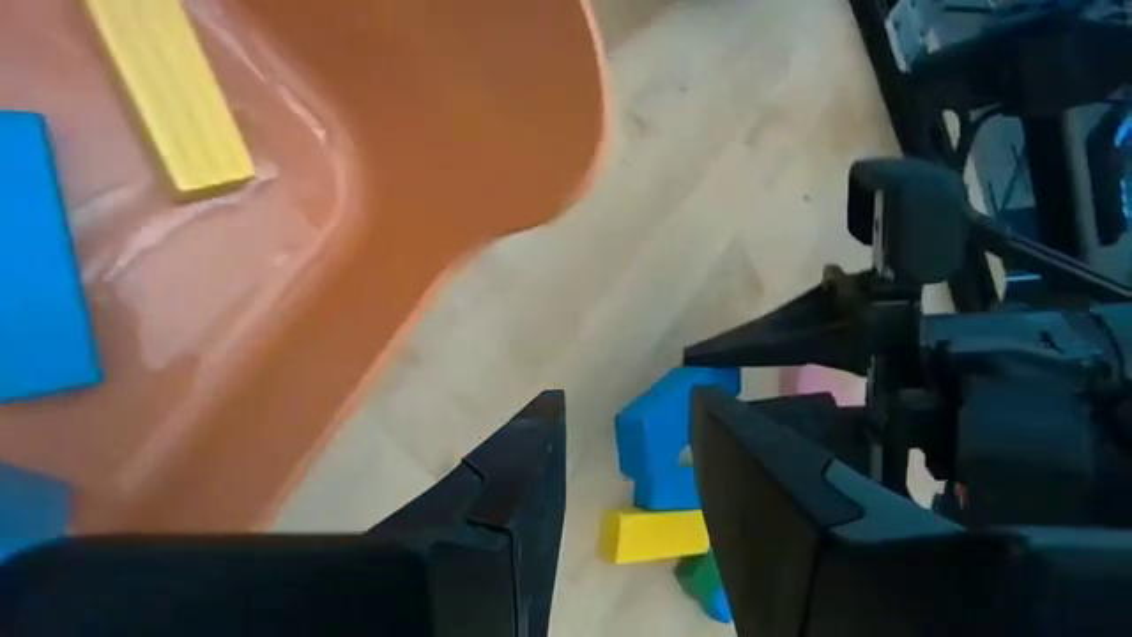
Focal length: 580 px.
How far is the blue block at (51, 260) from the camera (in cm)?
15.5
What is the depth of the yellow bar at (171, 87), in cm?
16.8
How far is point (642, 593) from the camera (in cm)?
31.7
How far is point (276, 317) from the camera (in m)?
0.201
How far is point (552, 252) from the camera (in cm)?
28.4
